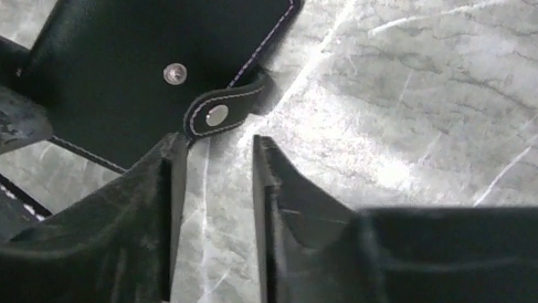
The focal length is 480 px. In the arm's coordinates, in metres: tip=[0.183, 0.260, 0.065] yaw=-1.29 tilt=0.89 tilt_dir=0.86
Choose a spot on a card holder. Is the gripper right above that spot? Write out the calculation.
Card holder: at (178, 4)
Where the gripper would land: (300, 113)
Offset right in the picture ~ -0.031 m
Offset up in the picture ~ 0.043 m
Picture right, in the arm's axes = (cos(yaw), sin(yaw)) = (cos(-1.29), sin(-1.29)) = (0.277, -0.961)
Picture up, in the arm's axes = (-sin(yaw), cos(yaw)) = (0.961, 0.277)
Move = offset right * picture right + offset up * picture up = -0.031 * (0.277, -0.961) + 0.043 * (0.961, 0.277) = (0.033, 0.042) m
Target = tip + move = (0.183, 0.260) + (0.033, 0.042) = (0.216, 0.302) m
Distance to move = sqrt(0.033**2 + 0.042**2) = 0.053 m
Lined up (within 0.02 m)? 0.053 >= 0.02, so no
